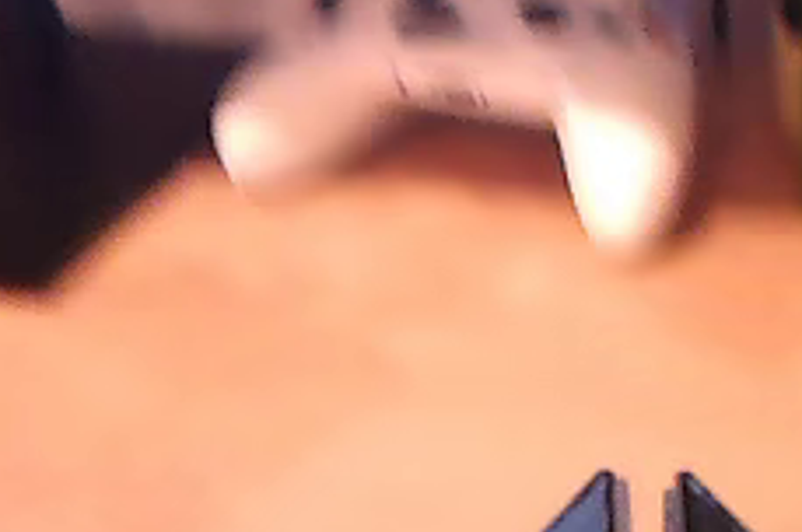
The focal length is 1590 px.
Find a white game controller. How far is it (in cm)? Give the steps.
Pixel: (450, 22)
Edges: (318, 34), (690, 99)
Size in pixels = sqrt((690 - 318)**2 + (99 - 34)**2) = 378 px
True size ~ 12.5 cm
Depth = focal length * true size / size in pixels = 1590 * 12.5 / 378 = 52.6 cm
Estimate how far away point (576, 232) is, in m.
0.479
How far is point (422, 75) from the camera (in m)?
0.502
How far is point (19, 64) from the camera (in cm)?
58.9
